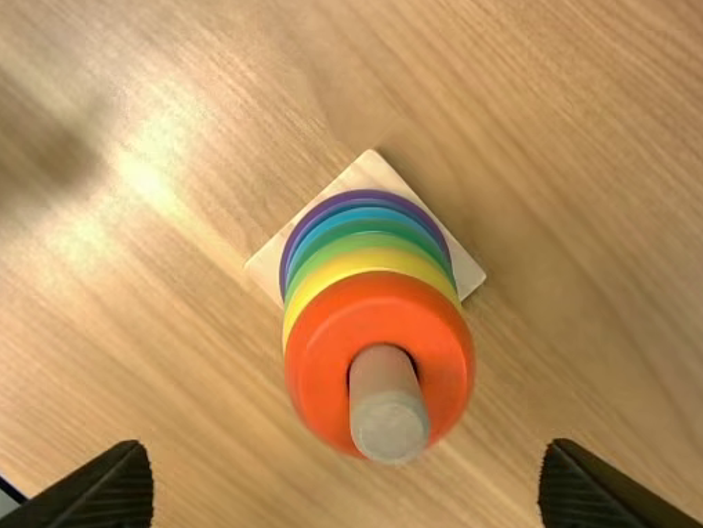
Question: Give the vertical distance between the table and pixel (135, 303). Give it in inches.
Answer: 0.0 in

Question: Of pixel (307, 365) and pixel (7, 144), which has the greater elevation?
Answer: Pixel (307, 365)

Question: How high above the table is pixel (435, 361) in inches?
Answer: 6.2 in

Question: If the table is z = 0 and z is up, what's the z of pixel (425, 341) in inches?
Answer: 6.2 in

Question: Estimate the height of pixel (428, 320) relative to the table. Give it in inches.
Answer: 6.2 in

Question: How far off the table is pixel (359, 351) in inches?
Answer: 6.2 in

